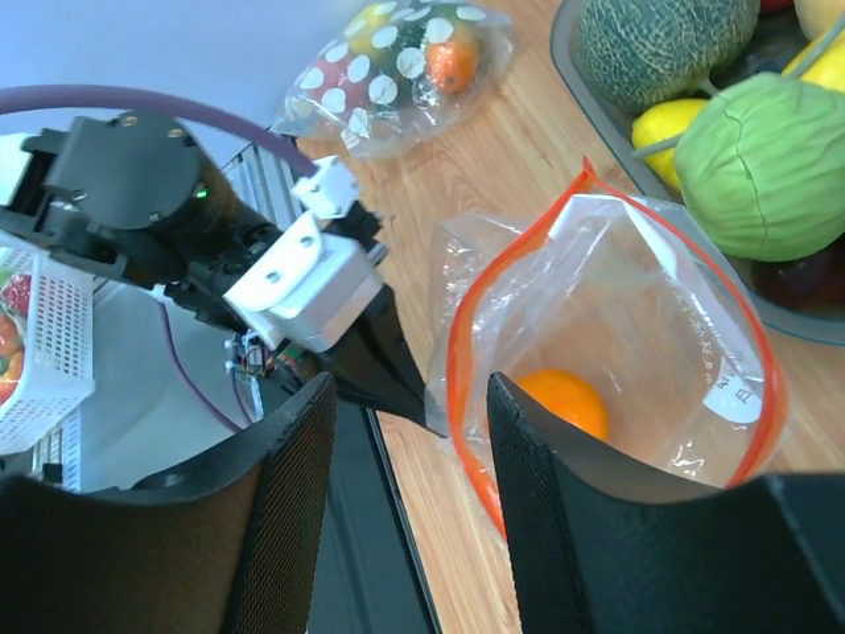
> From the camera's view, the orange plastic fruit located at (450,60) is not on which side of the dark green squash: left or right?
Right.
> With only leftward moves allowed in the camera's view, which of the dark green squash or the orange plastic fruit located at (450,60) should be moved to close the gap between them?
The dark green squash.
